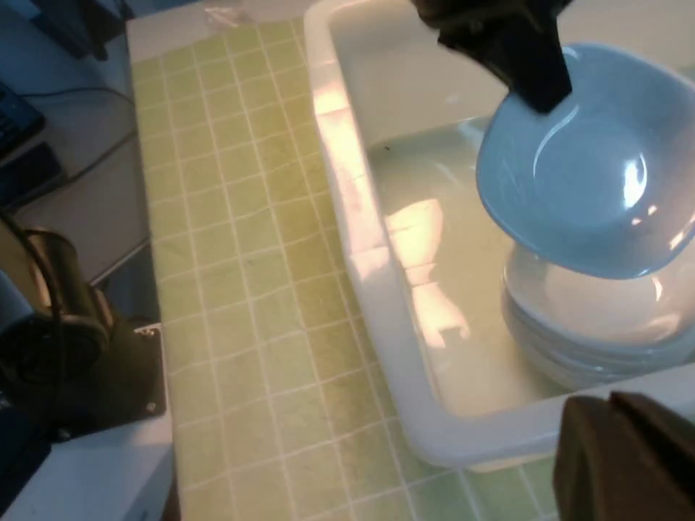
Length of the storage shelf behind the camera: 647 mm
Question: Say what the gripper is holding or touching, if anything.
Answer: a blue bowl

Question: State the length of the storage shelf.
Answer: The storage shelf is 647 mm long.

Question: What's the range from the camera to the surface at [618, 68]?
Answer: 14.6 inches

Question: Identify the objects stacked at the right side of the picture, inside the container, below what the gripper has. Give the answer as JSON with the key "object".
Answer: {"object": "white bowls"}

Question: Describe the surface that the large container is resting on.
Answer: a green tiled surface with pale grid lines

